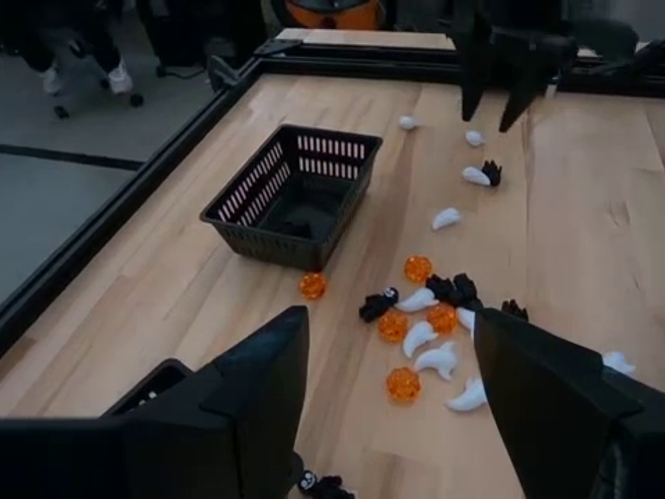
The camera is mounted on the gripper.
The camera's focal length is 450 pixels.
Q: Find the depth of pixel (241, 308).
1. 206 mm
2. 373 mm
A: 2
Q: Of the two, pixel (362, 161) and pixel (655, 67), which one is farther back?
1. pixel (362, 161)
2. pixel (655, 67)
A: 2
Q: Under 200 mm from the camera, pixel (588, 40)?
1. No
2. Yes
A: 1
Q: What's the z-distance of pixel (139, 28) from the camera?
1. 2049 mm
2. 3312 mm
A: 2
